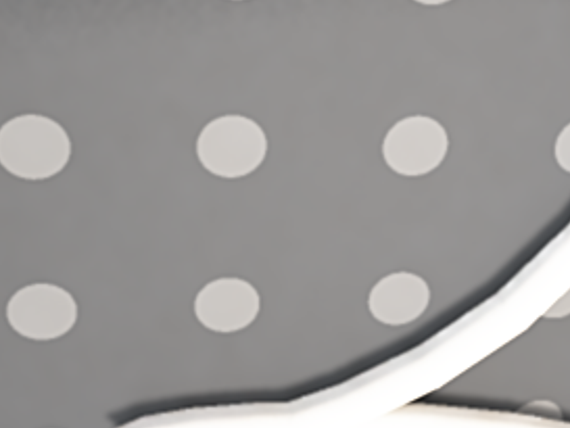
3D dist the spot at (514, 55) to the spot at (349, 274) = 39 mm
3D dist the spot at (416, 38) to the spot at (399, 330) = 46 mm
sensor-to-spot at (349, 274) distance = 151 mm
the spot at (416, 38) depth = 135 mm
the spot at (399, 330) camera range = 157 mm
camera depth of the spot at (514, 55) = 137 mm
